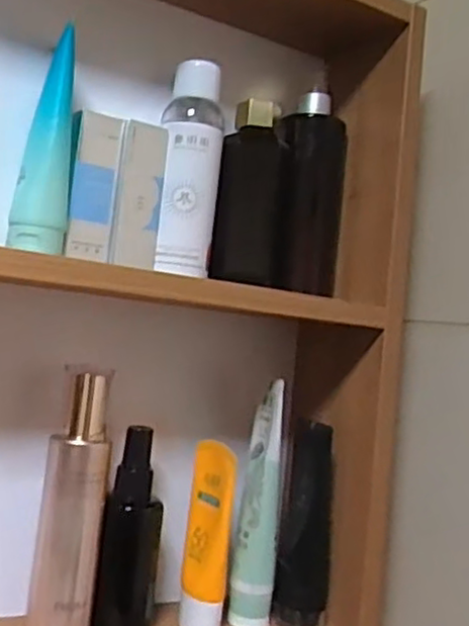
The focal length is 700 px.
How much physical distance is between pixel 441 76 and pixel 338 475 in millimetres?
385

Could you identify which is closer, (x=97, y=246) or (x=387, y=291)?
(x=97, y=246)

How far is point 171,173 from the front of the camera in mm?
505

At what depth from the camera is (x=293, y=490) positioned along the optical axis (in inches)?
22.12

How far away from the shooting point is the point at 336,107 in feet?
1.971

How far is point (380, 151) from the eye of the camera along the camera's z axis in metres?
0.557

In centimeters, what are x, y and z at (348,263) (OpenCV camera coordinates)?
(9.3, -4.1, 57.7)

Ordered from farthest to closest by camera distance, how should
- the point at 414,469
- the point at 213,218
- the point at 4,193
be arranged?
the point at 414,469 > the point at 213,218 > the point at 4,193

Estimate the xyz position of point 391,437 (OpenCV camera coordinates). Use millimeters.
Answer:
(115, 90, 534)

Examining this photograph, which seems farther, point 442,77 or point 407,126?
point 442,77

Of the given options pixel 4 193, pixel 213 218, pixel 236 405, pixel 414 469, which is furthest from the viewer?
pixel 414 469

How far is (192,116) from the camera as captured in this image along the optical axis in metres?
0.518

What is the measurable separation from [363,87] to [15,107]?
0.288 m

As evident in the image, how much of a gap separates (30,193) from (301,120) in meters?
0.242

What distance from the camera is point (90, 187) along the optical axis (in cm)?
48.5

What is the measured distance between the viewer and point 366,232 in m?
0.562

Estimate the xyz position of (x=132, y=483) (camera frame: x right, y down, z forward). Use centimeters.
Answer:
(-7.1, 11.8, 49.5)

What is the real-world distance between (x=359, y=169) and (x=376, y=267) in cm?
8.7

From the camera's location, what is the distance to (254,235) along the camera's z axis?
1.726 feet

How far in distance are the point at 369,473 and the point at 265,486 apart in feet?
0.253

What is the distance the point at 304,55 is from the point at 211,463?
35.1 centimetres

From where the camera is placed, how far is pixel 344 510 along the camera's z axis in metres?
0.550

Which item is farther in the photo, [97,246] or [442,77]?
[442,77]
